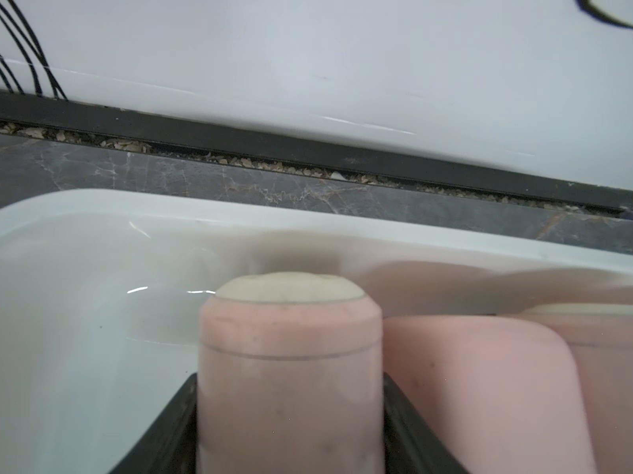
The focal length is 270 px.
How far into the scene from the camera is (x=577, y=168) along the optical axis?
0.845 feet

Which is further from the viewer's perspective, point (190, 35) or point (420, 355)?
point (190, 35)

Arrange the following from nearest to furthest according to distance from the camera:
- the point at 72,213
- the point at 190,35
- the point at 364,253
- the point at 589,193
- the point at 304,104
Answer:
the point at 72,213, the point at 364,253, the point at 190,35, the point at 304,104, the point at 589,193

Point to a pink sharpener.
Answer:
(290, 369)

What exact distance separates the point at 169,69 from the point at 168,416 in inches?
7.07

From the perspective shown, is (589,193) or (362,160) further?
(589,193)

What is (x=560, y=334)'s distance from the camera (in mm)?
111

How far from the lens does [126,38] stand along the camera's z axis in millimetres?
141

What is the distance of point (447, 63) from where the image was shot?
0.165 m

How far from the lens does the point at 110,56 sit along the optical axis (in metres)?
0.150

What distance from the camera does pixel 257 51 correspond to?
0.499ft

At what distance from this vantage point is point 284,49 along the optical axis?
0.152 m

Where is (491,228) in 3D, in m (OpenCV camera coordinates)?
(0.128, -0.006, 0.212)

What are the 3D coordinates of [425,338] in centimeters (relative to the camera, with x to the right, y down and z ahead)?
(3.7, 3.3, 9.6)

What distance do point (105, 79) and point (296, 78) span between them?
12.8 cm

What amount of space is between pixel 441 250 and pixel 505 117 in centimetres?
14.9

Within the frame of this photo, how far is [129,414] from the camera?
11.9 cm

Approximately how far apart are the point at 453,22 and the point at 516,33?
0.117ft
